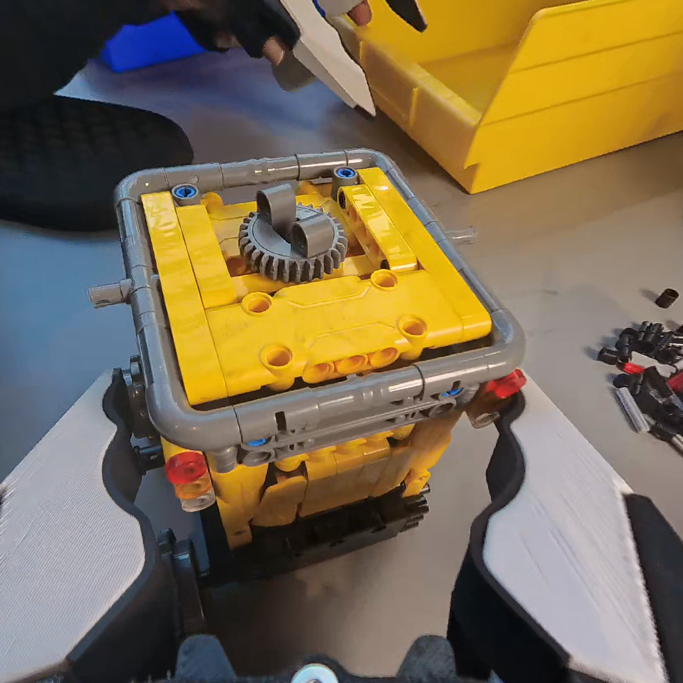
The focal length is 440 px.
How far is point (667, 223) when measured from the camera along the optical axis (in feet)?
1.02

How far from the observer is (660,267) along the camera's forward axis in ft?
0.93

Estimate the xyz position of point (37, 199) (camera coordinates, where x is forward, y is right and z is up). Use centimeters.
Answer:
(28.2, -19.0, 8.4)

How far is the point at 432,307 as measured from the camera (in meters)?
0.11

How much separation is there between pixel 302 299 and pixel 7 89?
342 millimetres

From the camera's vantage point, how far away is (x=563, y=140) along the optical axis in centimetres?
32.7

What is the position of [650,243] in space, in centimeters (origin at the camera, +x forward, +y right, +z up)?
(29.8, 19.0, 5.6)

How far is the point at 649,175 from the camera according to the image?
346 millimetres

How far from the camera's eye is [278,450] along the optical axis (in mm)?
101

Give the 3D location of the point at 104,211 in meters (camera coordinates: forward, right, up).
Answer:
(0.284, -0.148, 0.077)

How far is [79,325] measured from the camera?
23.9cm

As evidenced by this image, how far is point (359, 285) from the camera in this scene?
11.2cm

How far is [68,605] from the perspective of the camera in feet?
0.19

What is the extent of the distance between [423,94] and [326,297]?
25.5cm

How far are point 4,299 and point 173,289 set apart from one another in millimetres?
211
